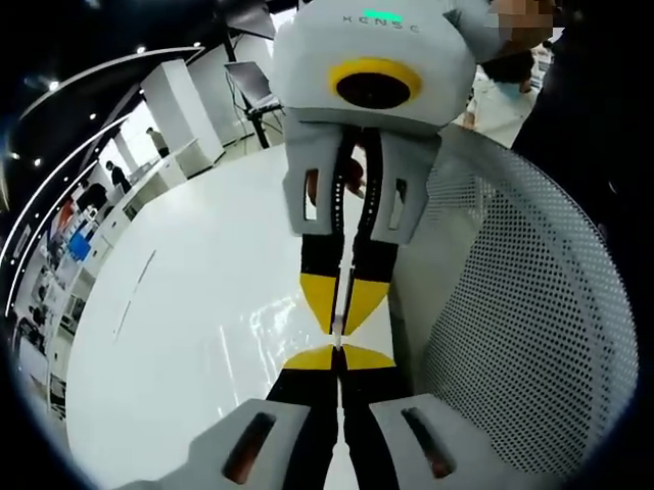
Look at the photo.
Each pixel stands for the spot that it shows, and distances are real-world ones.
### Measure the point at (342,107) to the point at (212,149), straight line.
185.2 in

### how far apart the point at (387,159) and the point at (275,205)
13.7 in

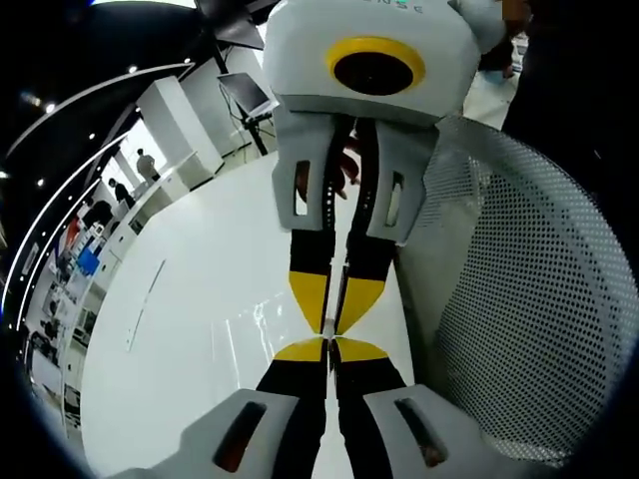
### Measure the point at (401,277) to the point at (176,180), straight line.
132.7 in

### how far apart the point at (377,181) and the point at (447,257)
6.2 in

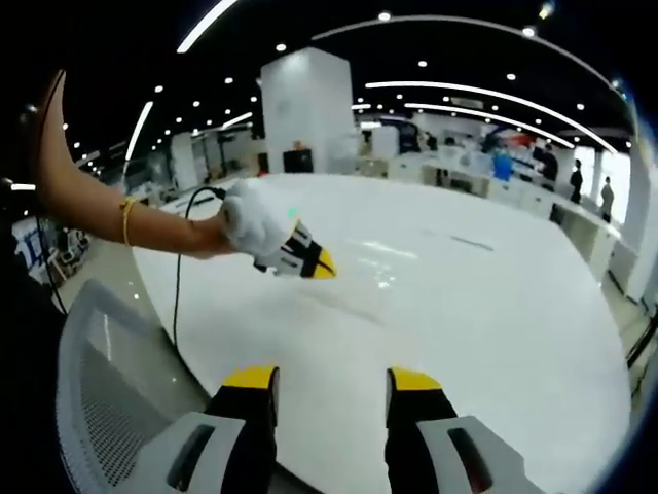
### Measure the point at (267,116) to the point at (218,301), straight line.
117.9 in

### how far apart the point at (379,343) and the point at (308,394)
4.4 in

